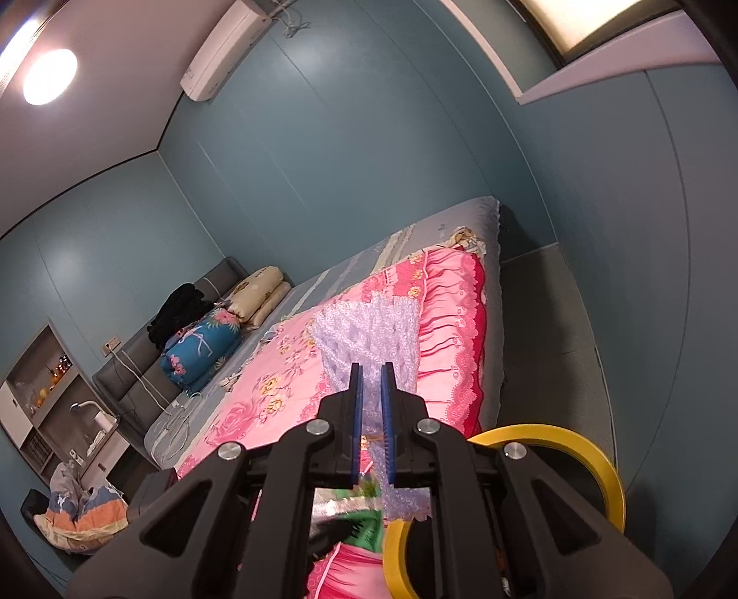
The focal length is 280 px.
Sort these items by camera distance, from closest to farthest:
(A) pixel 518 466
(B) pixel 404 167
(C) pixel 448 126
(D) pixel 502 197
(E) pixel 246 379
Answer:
(A) pixel 518 466, (E) pixel 246 379, (C) pixel 448 126, (D) pixel 502 197, (B) pixel 404 167

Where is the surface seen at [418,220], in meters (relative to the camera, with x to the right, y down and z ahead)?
(0.307, -0.514, 1.774)

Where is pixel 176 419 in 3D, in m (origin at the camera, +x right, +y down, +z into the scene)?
(-1.233, 0.769, 1.373)

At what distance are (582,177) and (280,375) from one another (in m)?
1.10

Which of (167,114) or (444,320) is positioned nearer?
(444,320)

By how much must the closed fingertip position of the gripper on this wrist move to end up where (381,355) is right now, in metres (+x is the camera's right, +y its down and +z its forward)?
(0.004, -0.008, 0.014)

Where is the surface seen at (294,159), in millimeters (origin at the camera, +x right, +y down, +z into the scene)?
(-542, -1001, 1809)

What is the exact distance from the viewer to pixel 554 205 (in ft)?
3.31

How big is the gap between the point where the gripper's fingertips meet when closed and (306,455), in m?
0.06

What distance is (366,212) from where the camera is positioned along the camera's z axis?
1.88 meters

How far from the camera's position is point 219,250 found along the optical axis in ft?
8.85

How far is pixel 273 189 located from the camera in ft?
6.64

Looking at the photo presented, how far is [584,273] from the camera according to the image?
2.606ft

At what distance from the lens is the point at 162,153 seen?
2.20 meters

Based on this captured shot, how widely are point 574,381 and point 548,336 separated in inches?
10.91

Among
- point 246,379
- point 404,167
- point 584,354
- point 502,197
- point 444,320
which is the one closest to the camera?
point 444,320

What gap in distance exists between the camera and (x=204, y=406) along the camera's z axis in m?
1.32

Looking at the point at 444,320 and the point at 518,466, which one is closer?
the point at 518,466

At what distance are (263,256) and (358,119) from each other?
1543 mm

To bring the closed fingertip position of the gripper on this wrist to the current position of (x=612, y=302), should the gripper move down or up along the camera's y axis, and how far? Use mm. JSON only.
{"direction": "up", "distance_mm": 30}

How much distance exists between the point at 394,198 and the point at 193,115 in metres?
2.07

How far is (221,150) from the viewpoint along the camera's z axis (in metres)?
1.96

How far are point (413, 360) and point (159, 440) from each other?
1.97 metres

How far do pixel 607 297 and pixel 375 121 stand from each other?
1544 mm

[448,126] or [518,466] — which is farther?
[448,126]

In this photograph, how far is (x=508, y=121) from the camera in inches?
45.17

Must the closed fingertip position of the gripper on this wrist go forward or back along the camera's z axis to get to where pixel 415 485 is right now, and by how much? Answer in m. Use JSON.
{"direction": "back", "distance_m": 0.061}
